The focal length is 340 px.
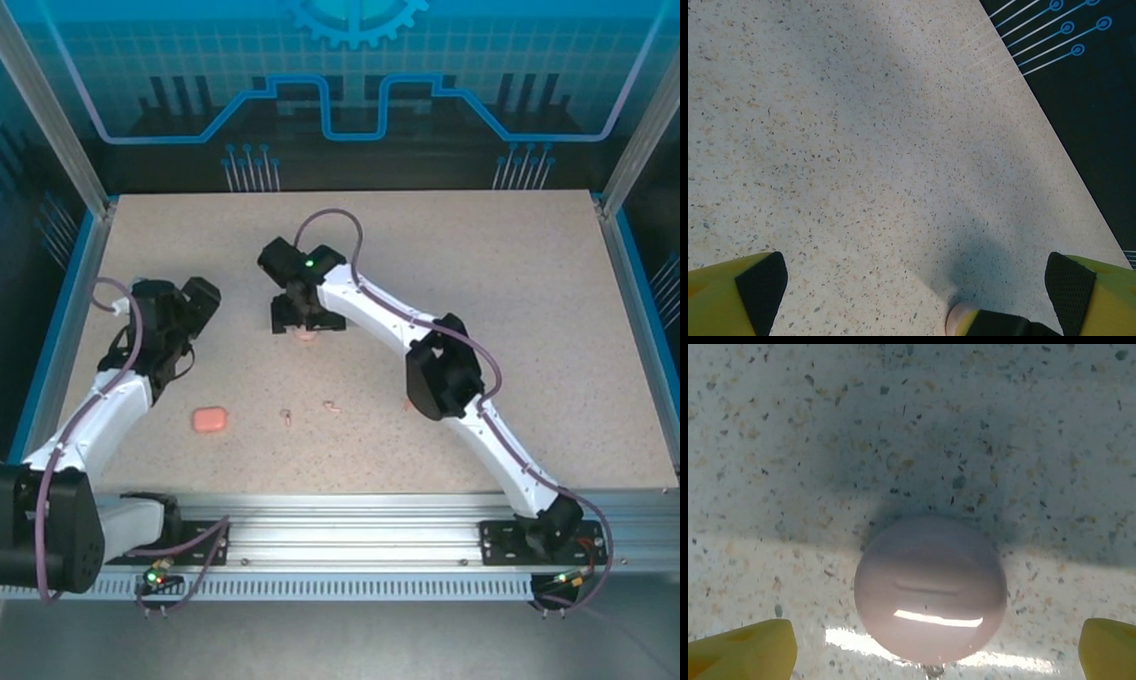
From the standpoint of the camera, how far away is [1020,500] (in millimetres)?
111

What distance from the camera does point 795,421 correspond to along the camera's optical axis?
4.62 inches

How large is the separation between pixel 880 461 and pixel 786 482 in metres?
0.036

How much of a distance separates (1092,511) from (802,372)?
10.7cm

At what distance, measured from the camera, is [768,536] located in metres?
0.127

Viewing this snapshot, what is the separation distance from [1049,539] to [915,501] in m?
0.047

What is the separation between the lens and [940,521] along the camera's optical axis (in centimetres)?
11.5

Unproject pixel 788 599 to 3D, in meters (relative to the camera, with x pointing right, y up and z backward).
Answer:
(-0.047, -0.034, -0.131)

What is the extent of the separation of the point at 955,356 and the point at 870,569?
0.248 feet

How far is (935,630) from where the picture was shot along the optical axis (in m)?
0.111

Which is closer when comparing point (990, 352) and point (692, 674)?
point (692, 674)

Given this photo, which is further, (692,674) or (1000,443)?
(1000,443)

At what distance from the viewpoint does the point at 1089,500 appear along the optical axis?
0.107 m

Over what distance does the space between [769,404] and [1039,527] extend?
0.102m

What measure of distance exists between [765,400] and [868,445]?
1.54 inches

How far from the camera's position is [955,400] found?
108mm

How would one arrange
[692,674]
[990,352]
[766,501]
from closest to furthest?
[692,674]
[990,352]
[766,501]

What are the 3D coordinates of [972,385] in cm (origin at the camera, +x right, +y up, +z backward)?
(1.9, 4.1, -10.6)

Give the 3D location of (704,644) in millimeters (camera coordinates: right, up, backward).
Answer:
(-47, -30, -78)

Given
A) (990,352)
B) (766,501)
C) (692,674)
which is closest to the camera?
(692,674)

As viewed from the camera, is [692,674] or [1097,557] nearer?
[692,674]

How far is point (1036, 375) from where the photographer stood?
0.103m

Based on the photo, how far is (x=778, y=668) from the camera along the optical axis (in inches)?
3.46
